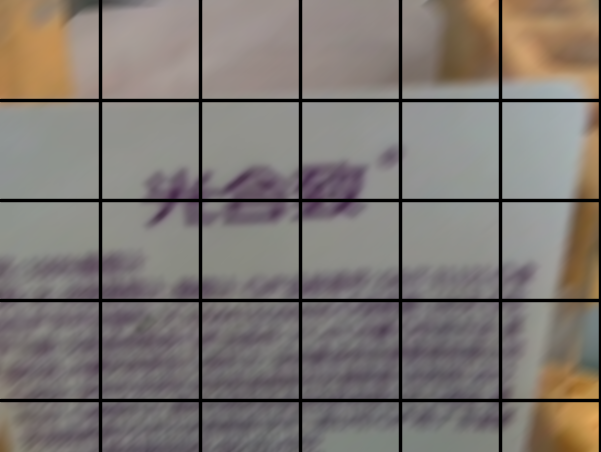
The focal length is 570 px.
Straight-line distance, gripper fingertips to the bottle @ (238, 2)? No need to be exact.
67mm
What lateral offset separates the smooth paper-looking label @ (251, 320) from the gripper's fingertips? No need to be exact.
Left by 2mm
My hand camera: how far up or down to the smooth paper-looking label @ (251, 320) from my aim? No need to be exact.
Up by 36mm
